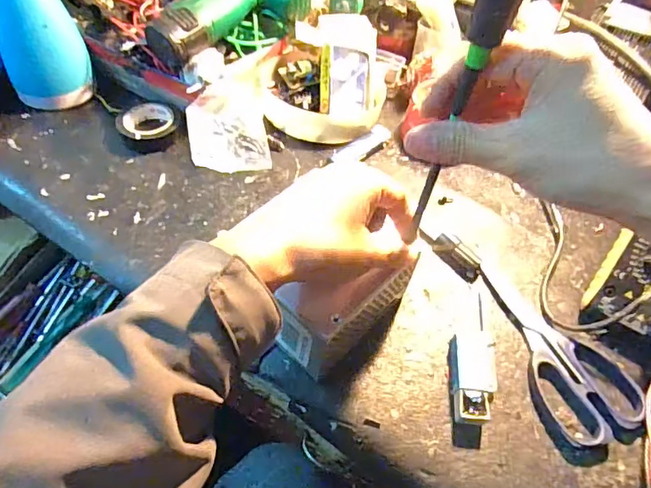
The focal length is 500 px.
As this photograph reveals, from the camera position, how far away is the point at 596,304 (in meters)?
0.413

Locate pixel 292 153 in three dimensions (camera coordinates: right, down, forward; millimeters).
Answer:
(-35, -95, 525)

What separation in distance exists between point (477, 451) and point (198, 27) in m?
0.452

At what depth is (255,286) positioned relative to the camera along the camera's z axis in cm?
24.5

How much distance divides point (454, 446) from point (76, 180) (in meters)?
0.417

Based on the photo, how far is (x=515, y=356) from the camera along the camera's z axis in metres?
0.401

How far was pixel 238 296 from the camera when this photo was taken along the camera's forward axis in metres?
0.238

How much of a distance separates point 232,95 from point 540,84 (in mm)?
364

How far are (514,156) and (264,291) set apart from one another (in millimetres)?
139

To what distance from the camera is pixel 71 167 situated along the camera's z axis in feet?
1.631

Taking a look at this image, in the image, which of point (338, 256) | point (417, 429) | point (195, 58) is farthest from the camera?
point (195, 58)

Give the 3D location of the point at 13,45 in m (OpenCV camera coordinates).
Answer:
(-0.310, -0.198, 0.495)

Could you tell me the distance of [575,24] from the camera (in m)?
0.607

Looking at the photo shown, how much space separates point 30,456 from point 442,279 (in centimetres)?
33.8

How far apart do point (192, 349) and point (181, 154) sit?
0.329 m

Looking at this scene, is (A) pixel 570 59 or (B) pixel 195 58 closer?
(A) pixel 570 59

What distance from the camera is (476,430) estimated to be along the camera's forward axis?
36.4cm

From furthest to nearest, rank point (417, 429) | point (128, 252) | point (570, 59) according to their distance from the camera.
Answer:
point (128, 252), point (417, 429), point (570, 59)

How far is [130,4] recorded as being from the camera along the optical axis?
58.3 centimetres

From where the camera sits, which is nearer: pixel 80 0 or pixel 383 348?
pixel 383 348

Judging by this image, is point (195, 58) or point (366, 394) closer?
point (366, 394)

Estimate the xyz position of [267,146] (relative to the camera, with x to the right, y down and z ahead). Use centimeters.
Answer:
(-6.0, -10.2, 51.8)

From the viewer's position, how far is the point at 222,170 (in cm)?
49.9
